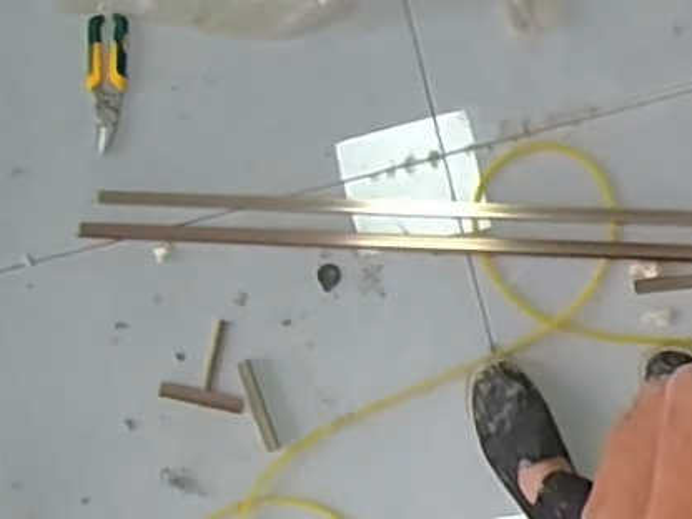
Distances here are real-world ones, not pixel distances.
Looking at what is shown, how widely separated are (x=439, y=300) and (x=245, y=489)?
0.39 meters

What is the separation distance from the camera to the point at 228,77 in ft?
4.37

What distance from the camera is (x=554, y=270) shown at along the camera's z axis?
130.3 cm

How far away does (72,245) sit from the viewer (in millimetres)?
1353

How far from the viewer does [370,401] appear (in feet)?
4.41

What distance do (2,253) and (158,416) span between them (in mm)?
322

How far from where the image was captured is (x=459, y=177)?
132.4 cm

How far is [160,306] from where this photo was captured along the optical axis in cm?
134.8

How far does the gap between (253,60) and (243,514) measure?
25.75 inches

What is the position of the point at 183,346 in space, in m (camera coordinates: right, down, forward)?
(-0.233, 0.126, 1.357)

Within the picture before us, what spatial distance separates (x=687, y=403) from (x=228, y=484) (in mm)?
1179

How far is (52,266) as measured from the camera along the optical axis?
4.452 feet

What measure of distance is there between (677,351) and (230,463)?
0.63m

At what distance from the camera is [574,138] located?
1.30 m

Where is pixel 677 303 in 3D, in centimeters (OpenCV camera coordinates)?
(43.9, 5.8, 128.0)

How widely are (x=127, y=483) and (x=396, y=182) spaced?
580 mm

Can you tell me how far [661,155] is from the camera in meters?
1.29

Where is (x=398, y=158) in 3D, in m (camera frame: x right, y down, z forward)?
(0.072, -0.140, 1.322)
